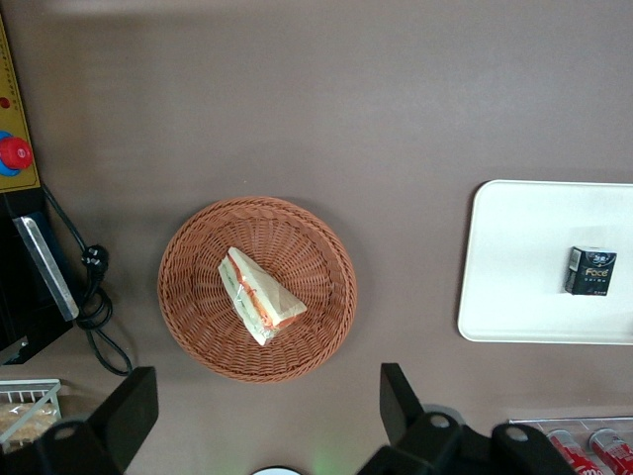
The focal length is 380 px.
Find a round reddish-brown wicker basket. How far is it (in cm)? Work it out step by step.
Pixel: (198, 308)
Edge pixels: (157, 289), (356, 289)
Apparent size = 356 - 157 = 199 px
Actual size ≈ 29.2 cm
Depth = focal length × actual size / apparent size = 380 × 29.2 / 199 = 55.8 cm
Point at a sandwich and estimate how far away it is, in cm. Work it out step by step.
Pixel: (260, 308)
Edge pixels: (234, 308), (271, 276)
Apparent size = √((271 - 234)² + (308 - 276)²) = 49 px
Actual size ≈ 7.2 cm
Depth = focal length × actual size / apparent size = 380 × 7.2 / 49 = 55.8 cm
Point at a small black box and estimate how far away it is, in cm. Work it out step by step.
Pixel: (590, 270)
Edge pixels: (586, 295), (594, 250)
Apparent size = √((594 - 586)² + (295 - 250)²) = 46 px
Actual size ≈ 7.2 cm
Depth = focal length × actual size / apparent size = 380 × 7.2 / 46 = 59.5 cm
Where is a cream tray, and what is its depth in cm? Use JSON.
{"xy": [514, 267], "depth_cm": 60.5}
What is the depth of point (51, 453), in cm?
9.4
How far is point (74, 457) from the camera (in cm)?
9.1
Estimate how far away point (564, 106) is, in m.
0.545
